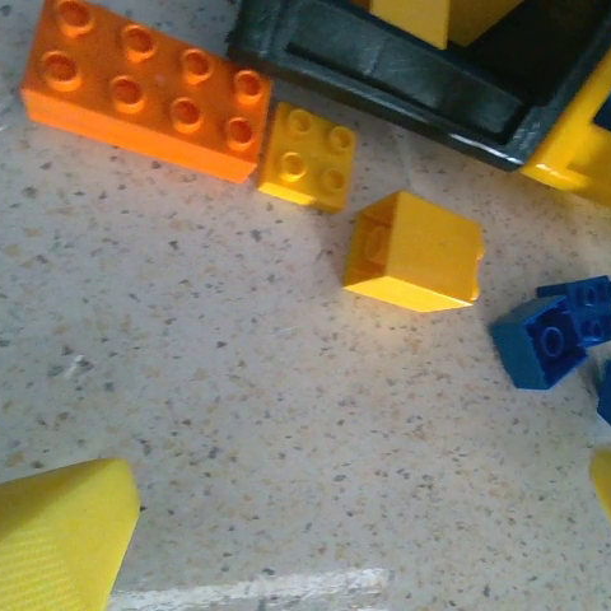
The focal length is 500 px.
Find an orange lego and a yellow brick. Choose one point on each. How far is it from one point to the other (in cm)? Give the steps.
Orange lego: pixel (107, 79), depth ≈ 13.6 cm
Yellow brick: pixel (311, 152), depth ≈ 17.6 cm
Offset in the image plane ≈ 5.2 cm
Depth offset = 17.6 - 13.6 = 4.0 cm
Total distance = sqrt(offset in the image plane^2 + depth offset^2) = sqrt(5.2^2 + 4.0^2) = 6.6 cm
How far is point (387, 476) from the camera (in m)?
0.19
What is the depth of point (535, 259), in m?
0.24
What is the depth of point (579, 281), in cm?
23.0
